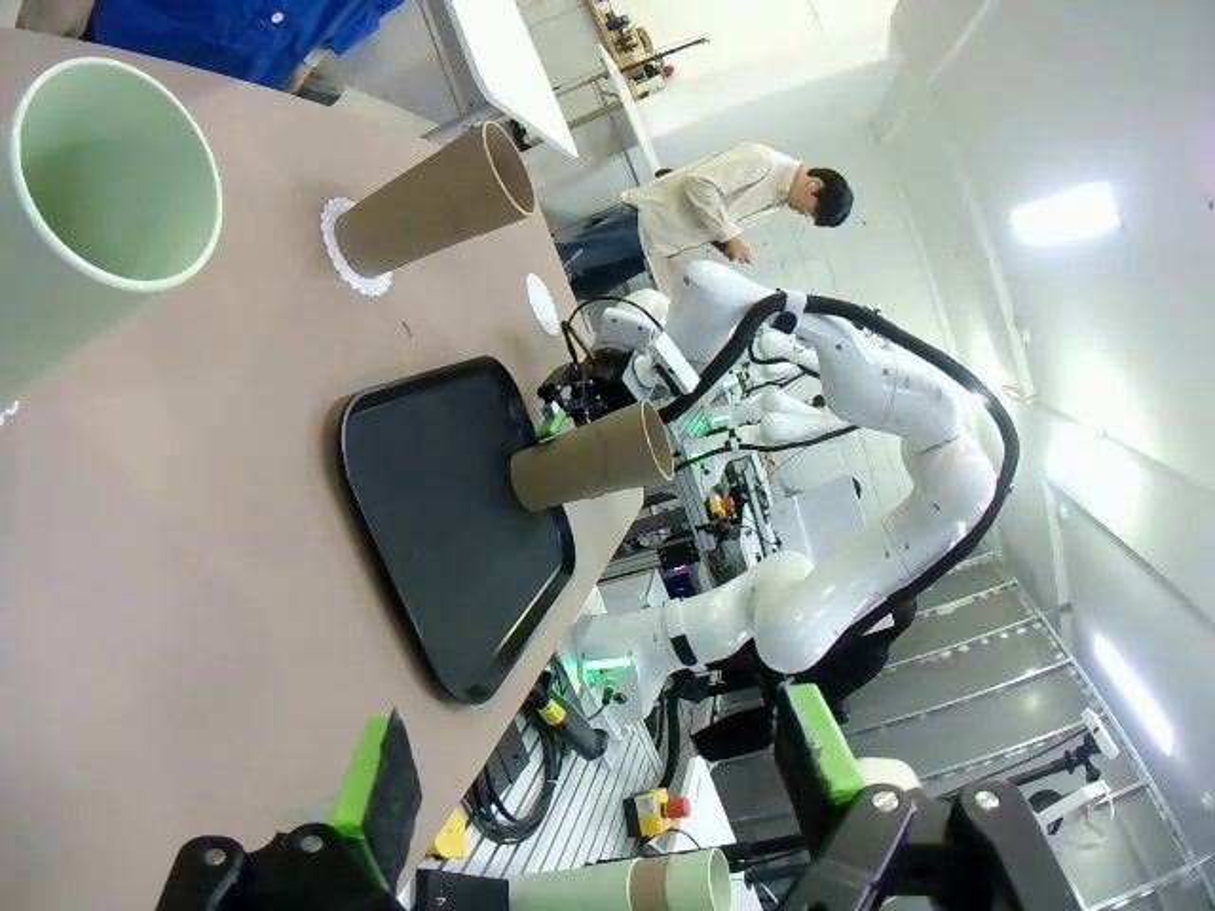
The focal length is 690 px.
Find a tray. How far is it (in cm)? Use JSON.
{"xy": [475, 568], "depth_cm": 59.5}
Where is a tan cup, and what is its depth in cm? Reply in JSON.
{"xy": [462, 194], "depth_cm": 49.5}
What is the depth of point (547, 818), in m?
0.83
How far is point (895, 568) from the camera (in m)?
0.87
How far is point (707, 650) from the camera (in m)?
1.02
